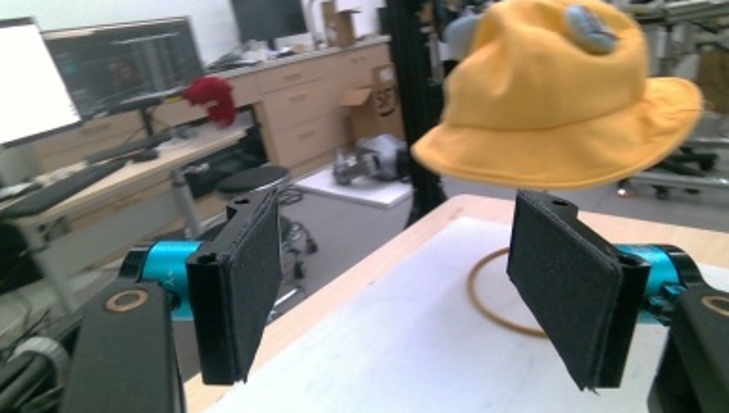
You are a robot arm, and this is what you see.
What distance separates the surface at (378, 302) from the surface at (384, 159)? Measure in centimetres. -> 207 cm
what is distance of the surface at (378, 302) to the camera
Measure in centimetres. -> 46 cm
how far is it the surface at (193, 217) to the surface at (442, 221)
Measure in centimetres. -> 154 cm
please estimate depth for the surface at (442, 221)
Measure in centimetres. -> 65 cm
In this picture, how far from the camera is the surface at (193, 217)? Measure in centimetres. -> 188 cm
How far is the surface at (203, 6) away from the surface at (473, 57)? Measure in centimetres. -> 322 cm
